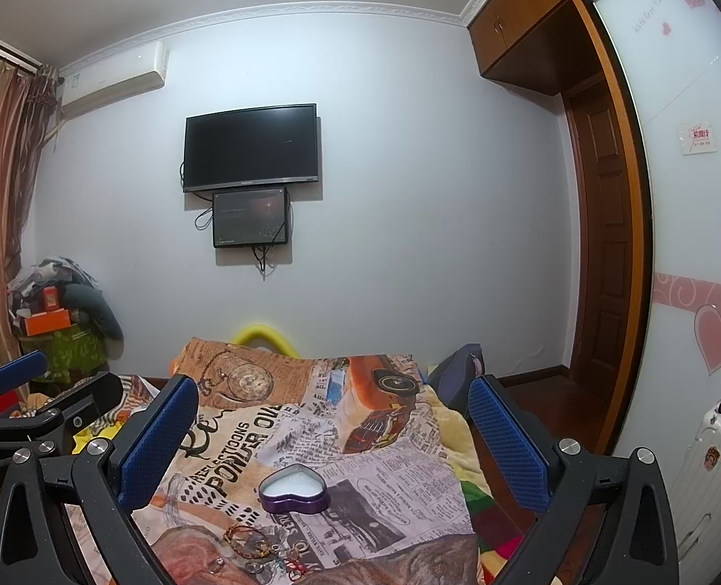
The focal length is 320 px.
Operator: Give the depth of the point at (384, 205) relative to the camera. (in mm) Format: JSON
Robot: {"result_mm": 1665}
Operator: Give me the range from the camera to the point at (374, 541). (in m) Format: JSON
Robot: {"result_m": 0.308}
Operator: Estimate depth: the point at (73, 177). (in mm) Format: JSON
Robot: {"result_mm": 1341}
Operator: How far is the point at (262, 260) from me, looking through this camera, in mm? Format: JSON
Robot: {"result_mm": 1618}
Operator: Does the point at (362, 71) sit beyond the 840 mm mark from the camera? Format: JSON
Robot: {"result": true}
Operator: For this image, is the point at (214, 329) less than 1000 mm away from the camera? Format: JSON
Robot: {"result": false}
